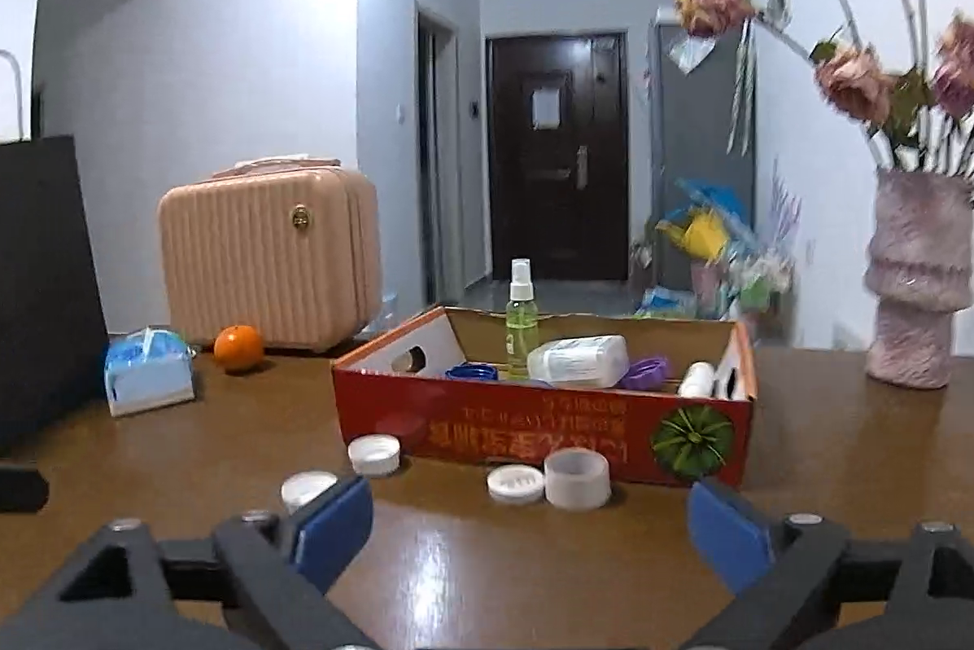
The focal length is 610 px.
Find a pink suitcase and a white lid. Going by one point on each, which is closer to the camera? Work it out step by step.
Pink suitcase: pixel (271, 245), depth ~ 71.2 cm
White lid: pixel (515, 485), depth ~ 41.6 cm
Depths: 41.6 < 71.2
Closer: white lid
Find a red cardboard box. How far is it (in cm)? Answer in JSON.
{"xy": [655, 436], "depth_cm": 41.3}
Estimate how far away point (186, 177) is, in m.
3.060
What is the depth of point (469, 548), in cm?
35.7
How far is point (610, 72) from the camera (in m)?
4.609
